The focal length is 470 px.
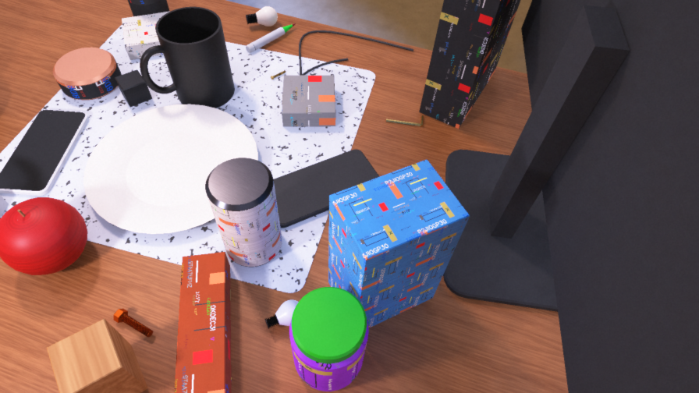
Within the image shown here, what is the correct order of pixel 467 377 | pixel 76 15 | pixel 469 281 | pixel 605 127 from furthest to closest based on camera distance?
pixel 76 15 > pixel 469 281 > pixel 467 377 > pixel 605 127

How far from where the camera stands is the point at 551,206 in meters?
0.454

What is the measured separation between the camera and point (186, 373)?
1.410ft

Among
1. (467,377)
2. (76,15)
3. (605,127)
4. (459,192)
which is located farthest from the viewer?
(76,15)

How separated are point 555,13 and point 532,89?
3.42 inches

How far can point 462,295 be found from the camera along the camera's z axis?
0.519m

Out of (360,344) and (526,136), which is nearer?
(360,344)

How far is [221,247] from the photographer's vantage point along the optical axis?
54.9 centimetres

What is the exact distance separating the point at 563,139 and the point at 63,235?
1.647 ft

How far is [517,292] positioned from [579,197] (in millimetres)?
163

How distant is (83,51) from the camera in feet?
2.271

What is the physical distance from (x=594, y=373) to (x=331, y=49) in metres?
0.615

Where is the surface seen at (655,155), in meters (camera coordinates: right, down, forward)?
(0.194, -0.026, 0.296)

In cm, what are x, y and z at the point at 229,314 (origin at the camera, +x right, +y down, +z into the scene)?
(-12.7, 12.5, 49.4)

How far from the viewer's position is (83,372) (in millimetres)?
392

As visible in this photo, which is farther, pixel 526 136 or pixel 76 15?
pixel 76 15

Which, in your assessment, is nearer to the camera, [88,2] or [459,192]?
[459,192]

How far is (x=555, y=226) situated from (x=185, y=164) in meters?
0.452

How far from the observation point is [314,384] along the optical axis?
444 mm

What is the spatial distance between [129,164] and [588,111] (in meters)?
0.536

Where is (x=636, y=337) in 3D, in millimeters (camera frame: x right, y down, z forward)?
(178, 87, 290)

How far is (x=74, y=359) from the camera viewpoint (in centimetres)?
39.7

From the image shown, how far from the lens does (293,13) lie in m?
1.881
